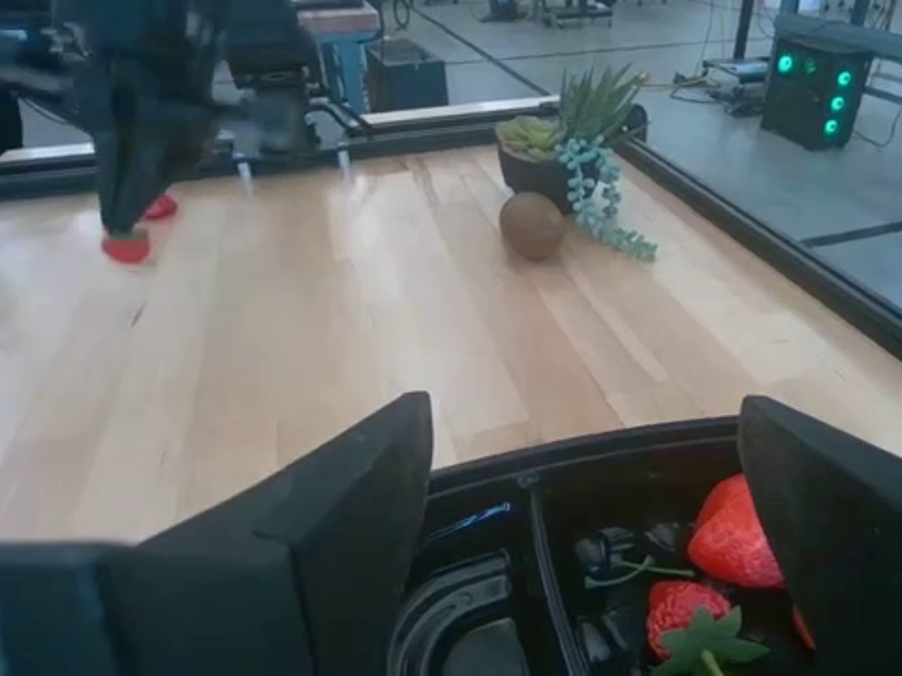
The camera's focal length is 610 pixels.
gripper-frame offset to the black tupperware seen at [491, 468] - Left 2.6 cm; down 8.6 cm; forward 12.2 cm
jaw tip to the brown round fruit seen at [530, 224] distance - 39.4 cm
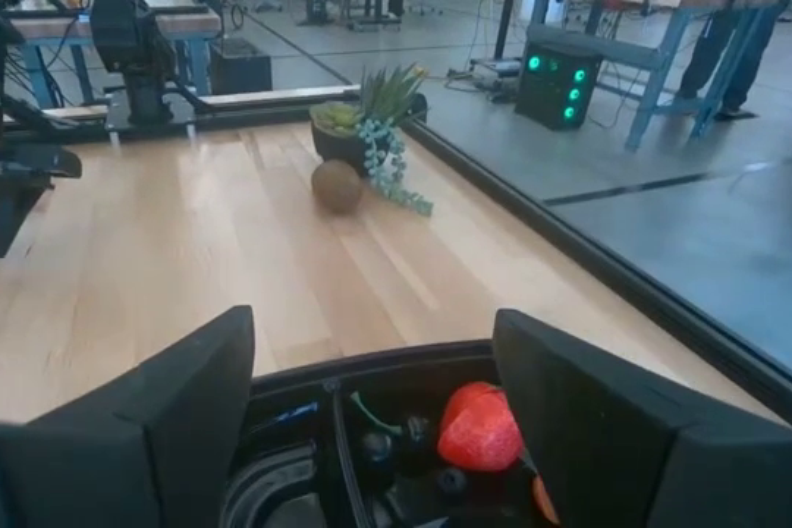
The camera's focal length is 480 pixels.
gripper-frame offset to the strawberry seen at [478, 427] - Right 6.6 cm; down 11.0 cm; forward 10.2 cm
